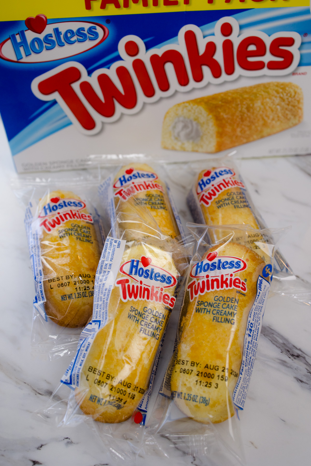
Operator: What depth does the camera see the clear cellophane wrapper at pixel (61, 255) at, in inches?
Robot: ~11.7 inches
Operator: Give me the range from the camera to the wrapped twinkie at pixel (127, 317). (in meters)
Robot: ~0.259 meters
